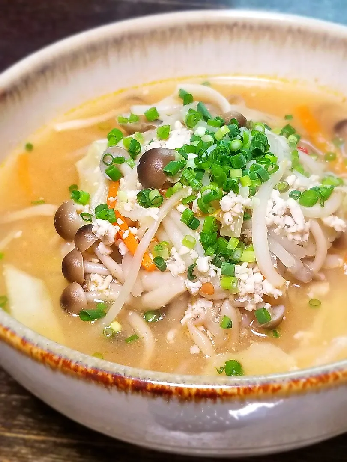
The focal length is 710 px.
Operator: how far away is the shredded carrot at (126, 229) from the camera in this shot
Report lengths in cm. Leave out the unit.
Robot: 29.9
Operator: Of the mushroom stem at (110, 265) and pixel (37, 96), is the latter farther from the camera? True or false?
Robot: true
Operator: Which of these is closer to the viewer: pixel (189, 63) or the cabbage piece at (31, 303)?
Robot: cabbage piece at (31, 303)
Operator: Give me the depth of pixel (326, 211). Report lengths in cm. Leave out the unit.
Robot: 30.4
Operator: How far is pixel (172, 161) from me, looking through this camera in cm? Leave out the unit.
Robot: 30.2
